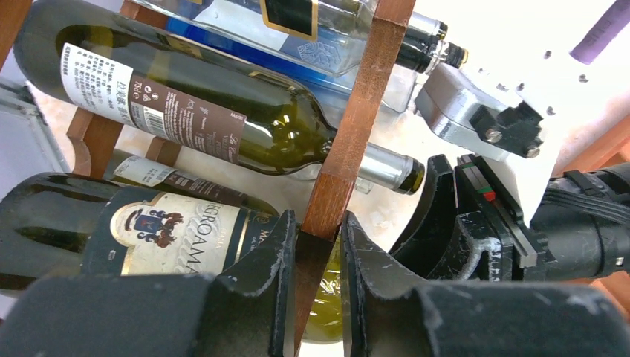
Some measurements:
[request] The spot at pixel (x=468, y=114) is how far from the camera in cm? A rough figure will do.
[reply] 13cm.
[request] The spot at pixel (x=85, y=194) is how far from the camera in cm? A rough figure will do.
[reply] 19cm.
[request] The spot at pixel (x=535, y=133) is how far from the camera in cm? A rough figure will do.
[reply] 13cm.
